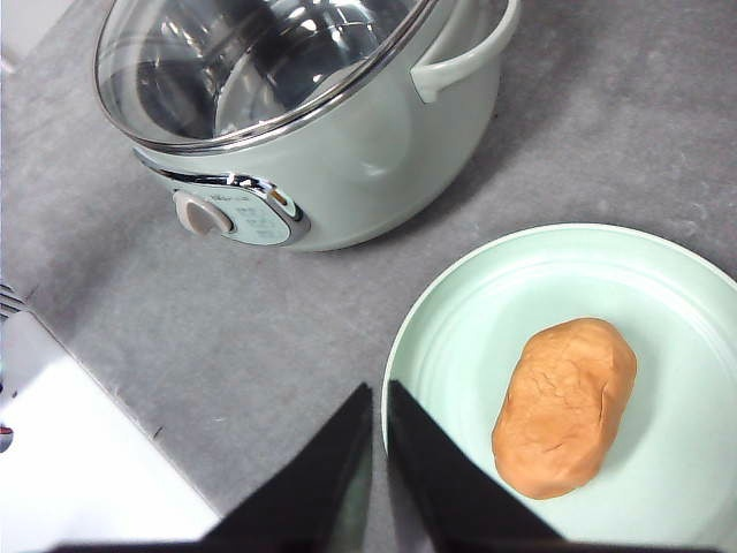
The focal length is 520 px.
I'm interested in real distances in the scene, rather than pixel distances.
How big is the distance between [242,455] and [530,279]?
216 millimetres

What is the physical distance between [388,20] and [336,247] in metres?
0.182

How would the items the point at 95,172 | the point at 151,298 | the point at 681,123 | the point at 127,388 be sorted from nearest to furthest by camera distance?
the point at 681,123 → the point at 127,388 → the point at 151,298 → the point at 95,172

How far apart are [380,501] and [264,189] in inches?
7.47

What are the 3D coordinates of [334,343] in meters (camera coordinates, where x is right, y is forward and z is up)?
(-0.030, 0.352, -0.047)

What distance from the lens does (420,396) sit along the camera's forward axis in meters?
0.308

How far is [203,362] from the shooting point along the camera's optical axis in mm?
384

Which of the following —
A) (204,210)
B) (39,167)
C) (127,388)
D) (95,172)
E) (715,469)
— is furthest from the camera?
(39,167)

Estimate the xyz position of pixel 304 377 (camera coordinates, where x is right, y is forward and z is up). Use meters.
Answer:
(-0.050, 0.350, -0.069)

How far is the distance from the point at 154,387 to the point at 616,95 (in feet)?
1.273

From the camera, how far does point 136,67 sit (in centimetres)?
35.4

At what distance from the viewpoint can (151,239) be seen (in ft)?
1.499

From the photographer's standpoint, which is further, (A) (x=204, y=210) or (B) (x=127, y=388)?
(B) (x=127, y=388)

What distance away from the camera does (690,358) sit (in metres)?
0.270

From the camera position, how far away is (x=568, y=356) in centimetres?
24.2

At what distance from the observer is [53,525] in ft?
1.221

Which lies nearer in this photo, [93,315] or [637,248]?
[637,248]

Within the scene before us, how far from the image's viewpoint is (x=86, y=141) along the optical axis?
0.554m

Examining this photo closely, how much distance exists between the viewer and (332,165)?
280 millimetres

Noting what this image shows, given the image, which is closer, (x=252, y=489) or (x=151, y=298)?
(x=252, y=489)

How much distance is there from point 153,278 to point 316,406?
19.5 centimetres

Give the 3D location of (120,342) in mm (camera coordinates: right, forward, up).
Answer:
(-207, 420, -54)

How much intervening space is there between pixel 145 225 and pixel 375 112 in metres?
0.291
